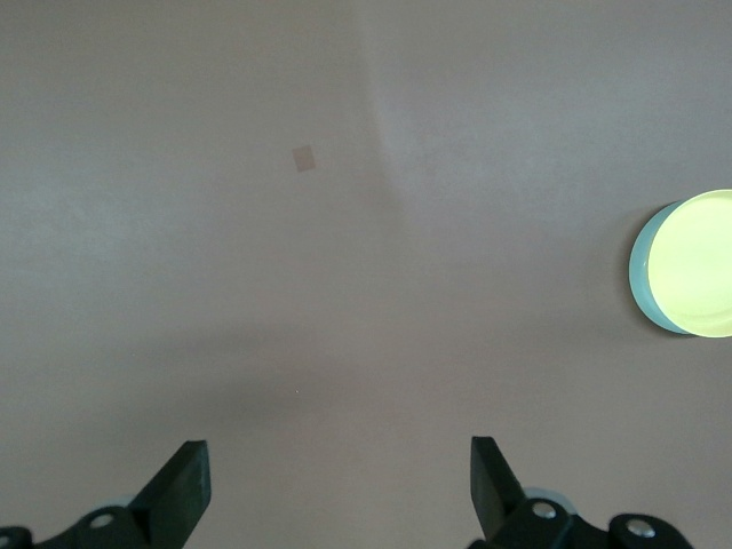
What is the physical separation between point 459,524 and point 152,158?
64.5 centimetres

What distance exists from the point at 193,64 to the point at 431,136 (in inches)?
12.17

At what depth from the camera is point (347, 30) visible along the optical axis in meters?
0.543

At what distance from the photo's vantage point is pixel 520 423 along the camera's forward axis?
1.989ft

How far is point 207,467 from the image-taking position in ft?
0.518

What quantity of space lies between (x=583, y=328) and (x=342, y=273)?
13.05 inches

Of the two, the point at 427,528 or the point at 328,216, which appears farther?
the point at 427,528

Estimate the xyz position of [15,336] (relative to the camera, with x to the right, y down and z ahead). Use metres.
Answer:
(-0.470, 0.076, 0.583)

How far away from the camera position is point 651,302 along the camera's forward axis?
0.564 m

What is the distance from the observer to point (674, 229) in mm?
562

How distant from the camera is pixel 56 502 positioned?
61.1cm

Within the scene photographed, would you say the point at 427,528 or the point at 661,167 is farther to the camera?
the point at 427,528

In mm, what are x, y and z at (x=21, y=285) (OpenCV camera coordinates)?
(-456, 8, 575)

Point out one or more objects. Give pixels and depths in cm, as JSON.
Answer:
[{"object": "green plate", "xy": [637, 270], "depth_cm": 56.9}, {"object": "yellow plate", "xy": [693, 264], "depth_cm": 57.2}]

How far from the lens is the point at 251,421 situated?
1.972 feet

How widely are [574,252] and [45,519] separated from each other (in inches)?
31.97

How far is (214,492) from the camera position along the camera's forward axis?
612 millimetres
